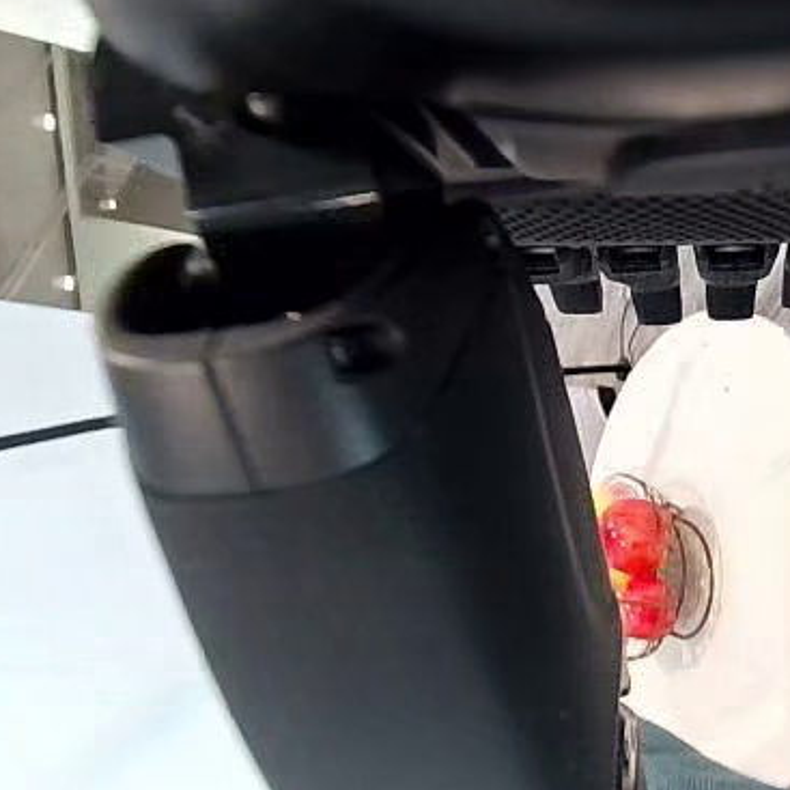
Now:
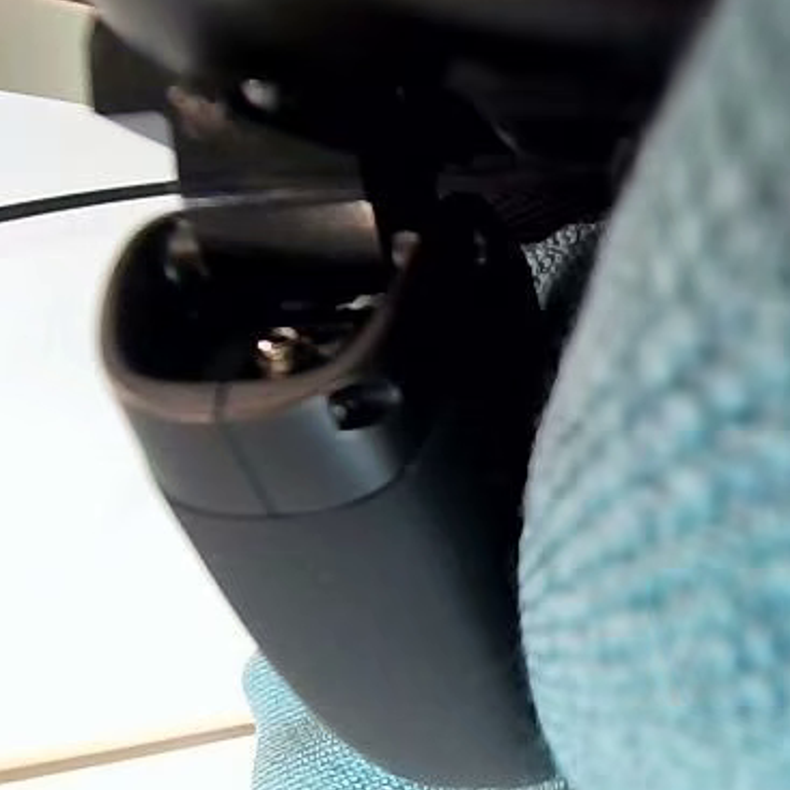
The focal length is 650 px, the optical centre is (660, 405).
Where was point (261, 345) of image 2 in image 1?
moved
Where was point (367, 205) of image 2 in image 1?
moved
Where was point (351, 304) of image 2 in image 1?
moved
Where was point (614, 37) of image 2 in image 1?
moved
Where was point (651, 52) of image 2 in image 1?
moved
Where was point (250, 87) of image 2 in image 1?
on the gripper
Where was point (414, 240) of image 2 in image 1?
moved
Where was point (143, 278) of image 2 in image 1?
on the gripper
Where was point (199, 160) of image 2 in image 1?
on the gripper
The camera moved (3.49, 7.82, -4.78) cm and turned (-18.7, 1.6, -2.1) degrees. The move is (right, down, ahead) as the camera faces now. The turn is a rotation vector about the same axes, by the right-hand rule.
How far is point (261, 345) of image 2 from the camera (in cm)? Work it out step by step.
Same point in image 1: it moved, so can't triangulate
Depth by eye: about 5.5 cm
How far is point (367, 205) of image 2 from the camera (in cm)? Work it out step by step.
Same point in image 1: it moved, so can't triangulate
Depth by eye: about 5.1 cm
